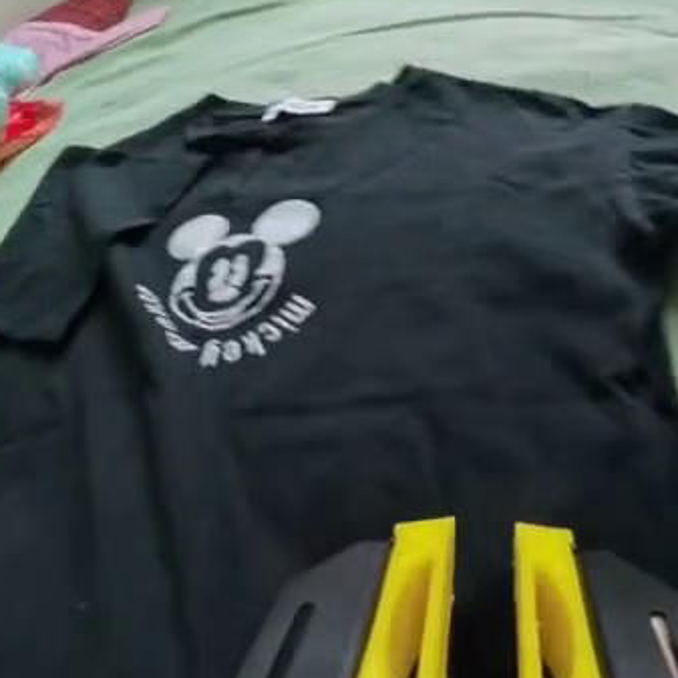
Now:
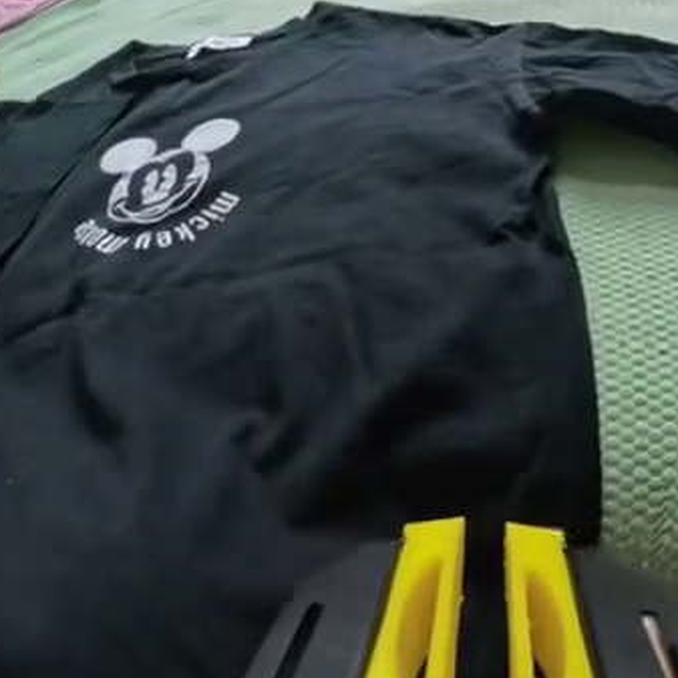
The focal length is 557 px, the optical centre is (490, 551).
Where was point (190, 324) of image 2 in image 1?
[259, 468]
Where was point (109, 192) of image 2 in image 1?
[175, 279]
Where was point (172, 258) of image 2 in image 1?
[239, 377]
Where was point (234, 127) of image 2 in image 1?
[312, 214]
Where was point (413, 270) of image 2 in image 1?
[510, 428]
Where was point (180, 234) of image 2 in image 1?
[248, 346]
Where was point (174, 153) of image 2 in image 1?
[245, 239]
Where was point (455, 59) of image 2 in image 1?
[553, 147]
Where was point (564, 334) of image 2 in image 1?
[675, 523]
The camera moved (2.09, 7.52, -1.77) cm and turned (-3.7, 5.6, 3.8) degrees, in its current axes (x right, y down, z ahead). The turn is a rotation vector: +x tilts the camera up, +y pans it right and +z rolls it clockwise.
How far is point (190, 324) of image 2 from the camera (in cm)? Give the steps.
Match in image 1: (259, 468)
Lens distortion: too large to triangulate
Depth by eye ≈ 26.9 cm
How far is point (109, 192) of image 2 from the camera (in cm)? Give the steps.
Match in image 1: (175, 279)
Lens distortion: too large to triangulate
Depth by eye ≈ 31.3 cm
